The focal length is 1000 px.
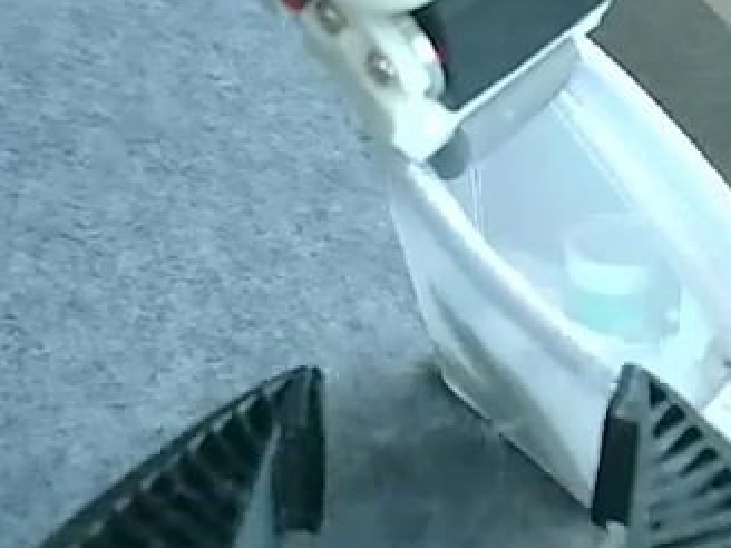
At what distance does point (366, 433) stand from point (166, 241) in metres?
0.10

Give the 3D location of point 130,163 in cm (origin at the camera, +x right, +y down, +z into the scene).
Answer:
(-8.7, -4.1, 37.4)

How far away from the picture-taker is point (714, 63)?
0.56 meters

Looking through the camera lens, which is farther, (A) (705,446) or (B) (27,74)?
(B) (27,74)

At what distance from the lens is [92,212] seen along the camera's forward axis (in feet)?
1.15

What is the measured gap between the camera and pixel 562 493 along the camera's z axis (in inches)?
12.77

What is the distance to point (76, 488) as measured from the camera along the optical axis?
28.2 centimetres

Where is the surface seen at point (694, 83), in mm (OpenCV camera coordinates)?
(177, -103, 532)

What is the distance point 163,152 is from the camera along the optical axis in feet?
1.25

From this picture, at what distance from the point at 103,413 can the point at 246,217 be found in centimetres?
9.9

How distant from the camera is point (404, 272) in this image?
1.220ft

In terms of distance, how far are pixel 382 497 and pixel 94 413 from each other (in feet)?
0.29

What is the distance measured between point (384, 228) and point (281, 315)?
0.210 ft

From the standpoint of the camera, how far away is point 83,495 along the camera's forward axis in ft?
0.92

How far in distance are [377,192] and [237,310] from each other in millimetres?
90

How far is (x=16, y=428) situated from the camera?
290 millimetres

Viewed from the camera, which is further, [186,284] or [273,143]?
[273,143]

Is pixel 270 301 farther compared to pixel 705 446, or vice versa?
pixel 270 301

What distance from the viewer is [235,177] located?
0.38 meters

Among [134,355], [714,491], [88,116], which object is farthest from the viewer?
[88,116]

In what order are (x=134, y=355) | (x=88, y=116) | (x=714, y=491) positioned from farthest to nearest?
(x=88, y=116), (x=134, y=355), (x=714, y=491)

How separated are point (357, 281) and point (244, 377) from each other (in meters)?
0.06

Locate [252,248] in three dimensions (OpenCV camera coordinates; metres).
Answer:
(-0.040, -0.009, 0.360)
